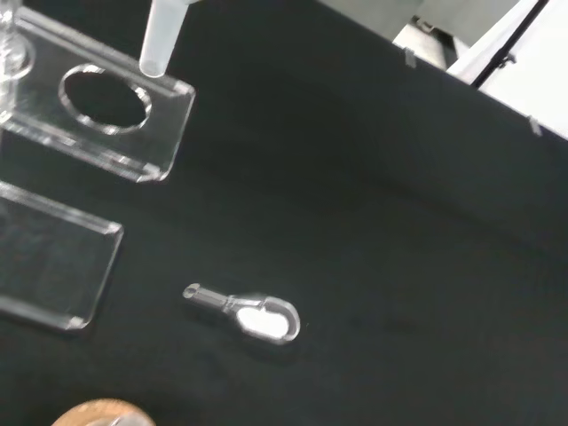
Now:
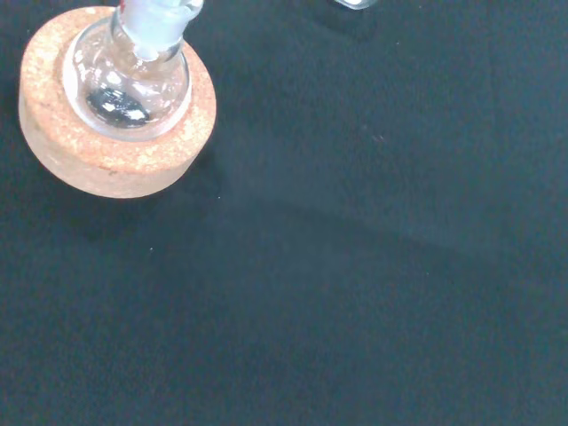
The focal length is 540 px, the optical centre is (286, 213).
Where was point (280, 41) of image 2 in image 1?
[219, 382]
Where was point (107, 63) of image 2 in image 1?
out of view
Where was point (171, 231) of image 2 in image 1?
out of view
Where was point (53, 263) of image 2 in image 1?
out of view
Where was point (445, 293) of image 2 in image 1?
out of view
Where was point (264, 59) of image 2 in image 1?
[205, 401]
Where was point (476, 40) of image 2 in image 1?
[375, 349]
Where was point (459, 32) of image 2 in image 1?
[361, 345]
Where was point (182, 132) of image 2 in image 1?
out of view
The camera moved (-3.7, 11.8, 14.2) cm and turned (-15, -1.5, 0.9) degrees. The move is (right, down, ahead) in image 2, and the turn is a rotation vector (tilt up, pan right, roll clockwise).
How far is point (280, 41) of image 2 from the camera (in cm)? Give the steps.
Match in image 1: (219, 382)
Lens distortion: small
Without the rotation = (219, 382) rotated by (15, 1.5, -0.9) degrees = (238, 236)
Disparity in y = 236 - 41 = 195 px
Pixels from centre = 236 - 213 = 23 px
Depth = (focal length * move down - pixels from centre * move ahead) / disparity = (540 * 11.8 - 23 * 14.2) / 195 = (6372 - 326.6) / 195 = 6045.4 / 195 = 31.0 cm
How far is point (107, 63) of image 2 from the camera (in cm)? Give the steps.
Match in image 1: out of view, so can't triangulate
Depth by eye ~ 20.2 cm
